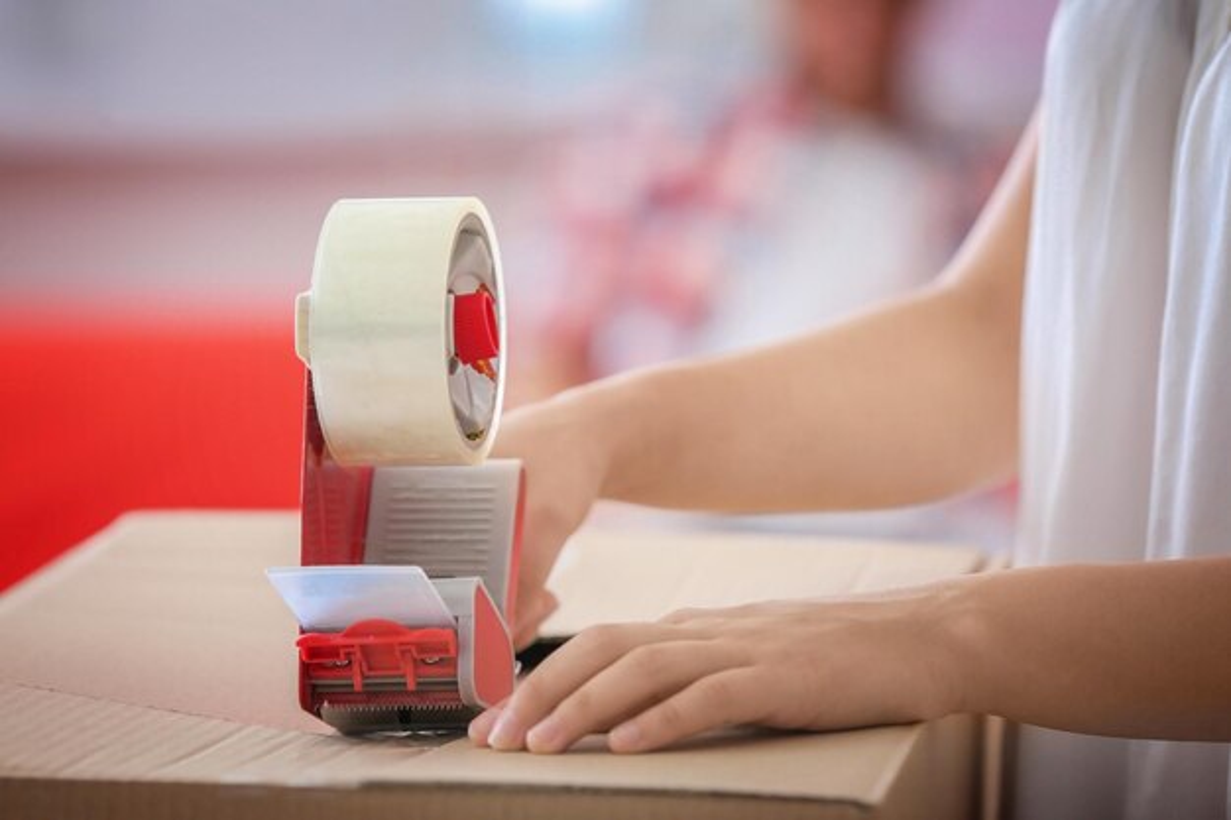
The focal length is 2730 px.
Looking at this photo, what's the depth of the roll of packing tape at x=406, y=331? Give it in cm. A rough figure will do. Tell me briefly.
Looking through the camera, the roll of packing tape at x=406, y=331 is about 99 centimeters away.

